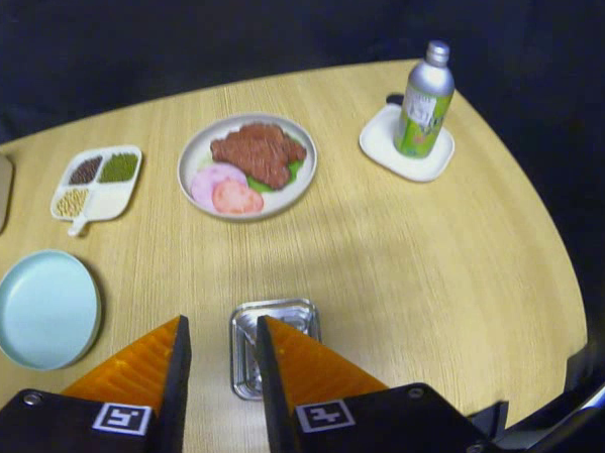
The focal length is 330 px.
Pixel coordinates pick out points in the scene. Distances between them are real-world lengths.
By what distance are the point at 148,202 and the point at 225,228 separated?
0.142 m

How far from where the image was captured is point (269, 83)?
24.65 inches

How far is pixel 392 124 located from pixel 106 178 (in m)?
0.499

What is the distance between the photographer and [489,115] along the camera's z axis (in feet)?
2.383

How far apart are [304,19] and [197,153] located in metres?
0.381

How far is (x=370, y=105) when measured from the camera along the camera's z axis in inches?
22.26

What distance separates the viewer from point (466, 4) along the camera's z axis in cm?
49.7

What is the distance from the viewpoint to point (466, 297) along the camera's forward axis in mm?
375

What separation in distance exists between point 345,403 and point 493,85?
0.926 m

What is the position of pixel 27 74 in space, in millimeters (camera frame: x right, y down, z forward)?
(-638, -412, 502)

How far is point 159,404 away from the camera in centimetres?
8.0

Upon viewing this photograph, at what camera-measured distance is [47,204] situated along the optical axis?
47.4 centimetres

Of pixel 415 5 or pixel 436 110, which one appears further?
pixel 415 5

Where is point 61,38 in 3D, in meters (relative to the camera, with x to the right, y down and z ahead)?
(-0.485, -0.451, 0.445)

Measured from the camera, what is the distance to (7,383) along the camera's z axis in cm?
28.8

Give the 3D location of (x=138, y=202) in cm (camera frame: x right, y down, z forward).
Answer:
(-25.3, -4.0, 46.9)

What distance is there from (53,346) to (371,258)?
444 millimetres

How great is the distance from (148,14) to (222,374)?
698mm

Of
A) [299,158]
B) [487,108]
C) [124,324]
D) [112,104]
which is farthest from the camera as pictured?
[487,108]

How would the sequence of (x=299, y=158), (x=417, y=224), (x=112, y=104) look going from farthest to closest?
(x=112, y=104) > (x=299, y=158) > (x=417, y=224)

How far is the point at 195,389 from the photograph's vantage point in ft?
1.058

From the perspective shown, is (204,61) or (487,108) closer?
(204,61)

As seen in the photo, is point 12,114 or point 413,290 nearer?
point 413,290
